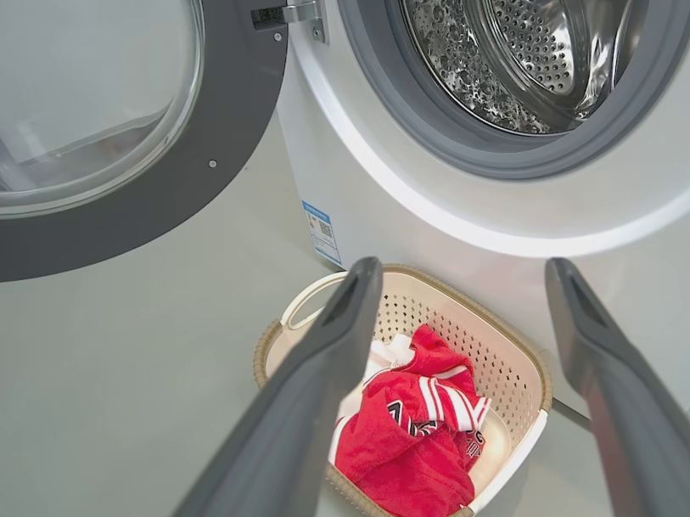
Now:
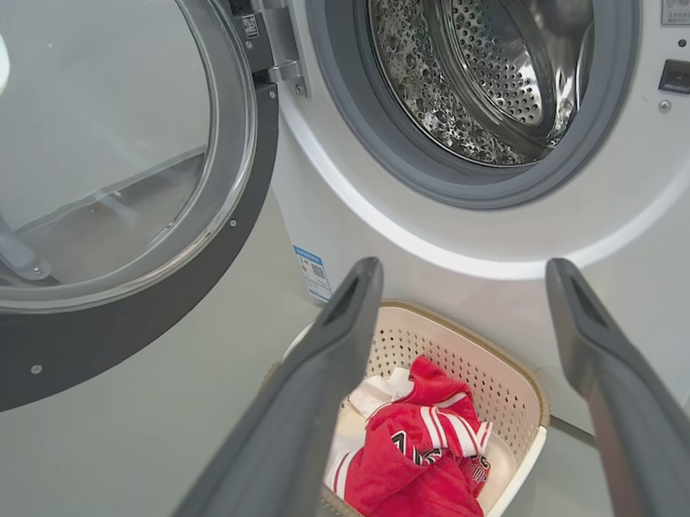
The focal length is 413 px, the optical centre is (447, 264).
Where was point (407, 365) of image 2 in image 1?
[409, 333]
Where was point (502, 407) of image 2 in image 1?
[502, 385]
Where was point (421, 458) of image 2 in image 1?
[416, 430]
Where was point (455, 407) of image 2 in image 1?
[454, 380]
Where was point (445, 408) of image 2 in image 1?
[444, 380]
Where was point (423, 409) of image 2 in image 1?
[421, 379]
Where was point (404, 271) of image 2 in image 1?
[412, 235]
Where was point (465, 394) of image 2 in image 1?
[466, 367]
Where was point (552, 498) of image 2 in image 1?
[545, 480]
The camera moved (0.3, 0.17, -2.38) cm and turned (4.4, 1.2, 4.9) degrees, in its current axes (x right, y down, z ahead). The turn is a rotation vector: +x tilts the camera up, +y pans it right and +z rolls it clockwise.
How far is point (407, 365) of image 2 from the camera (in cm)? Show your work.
Match in image 1: (409, 333)
Lens distortion: small
Without the rotation = (409, 333) rotated by (-4.4, -1.2, -4.9) degrees = (407, 370)
Shift in y = 370 - 365 = 5 px, too small to triangulate
Depth by eye ≈ 60.2 cm
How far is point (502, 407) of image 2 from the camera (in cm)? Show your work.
Match in image 1: (502, 385)
Lens distortion: small
Without the rotation = (502, 385) rotated by (-4.4, -1.2, -4.9) degrees = (506, 415)
Shift in y = 415 - 407 = 8 px, too small to triangulate
Depth by eye ≈ 52.3 cm
